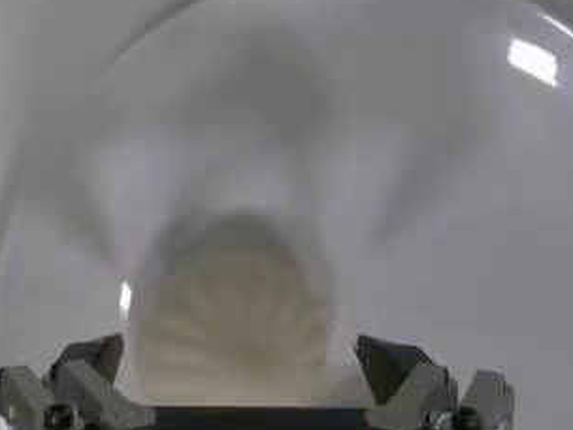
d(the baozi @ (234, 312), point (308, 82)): 10.4 centimeters
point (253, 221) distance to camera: 27.2 centimeters
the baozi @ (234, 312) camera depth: 27.1 centimeters
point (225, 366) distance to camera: 27.7 centimeters
